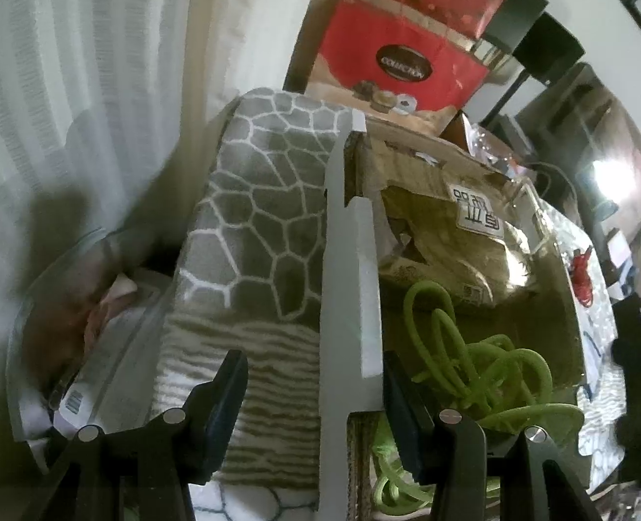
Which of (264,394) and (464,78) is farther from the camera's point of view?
(464,78)

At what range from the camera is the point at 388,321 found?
0.577 feet

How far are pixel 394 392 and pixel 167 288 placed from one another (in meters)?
0.422

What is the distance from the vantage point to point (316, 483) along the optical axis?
0.408 ft

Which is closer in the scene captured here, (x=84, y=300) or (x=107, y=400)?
(x=107, y=400)

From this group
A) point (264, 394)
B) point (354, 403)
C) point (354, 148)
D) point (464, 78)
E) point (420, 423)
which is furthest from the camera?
point (464, 78)

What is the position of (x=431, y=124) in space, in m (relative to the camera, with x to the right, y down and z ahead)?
(0.253, -0.311, 0.610)

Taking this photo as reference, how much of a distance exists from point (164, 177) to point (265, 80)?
0.631 ft

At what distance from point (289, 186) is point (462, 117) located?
2.163 feet

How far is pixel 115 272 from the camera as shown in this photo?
0.397 m

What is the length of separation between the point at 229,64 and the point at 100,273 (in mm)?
342

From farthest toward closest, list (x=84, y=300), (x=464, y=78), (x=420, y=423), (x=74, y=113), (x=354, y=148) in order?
(x=464, y=78), (x=84, y=300), (x=74, y=113), (x=354, y=148), (x=420, y=423)

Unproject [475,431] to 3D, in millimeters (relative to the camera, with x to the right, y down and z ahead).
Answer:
(41, 44, 63)

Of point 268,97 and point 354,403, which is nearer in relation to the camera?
point 354,403

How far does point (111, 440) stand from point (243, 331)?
9.9 cm

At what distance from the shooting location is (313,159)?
0.230 meters

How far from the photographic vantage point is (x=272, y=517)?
0.358ft

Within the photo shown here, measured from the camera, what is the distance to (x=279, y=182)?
0.684ft

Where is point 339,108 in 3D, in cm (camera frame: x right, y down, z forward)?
(2.0, -15.1, 27.5)

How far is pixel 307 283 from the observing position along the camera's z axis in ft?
0.587

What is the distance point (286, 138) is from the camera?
232 mm

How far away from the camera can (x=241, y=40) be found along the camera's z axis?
212mm

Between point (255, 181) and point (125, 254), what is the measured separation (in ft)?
1.044
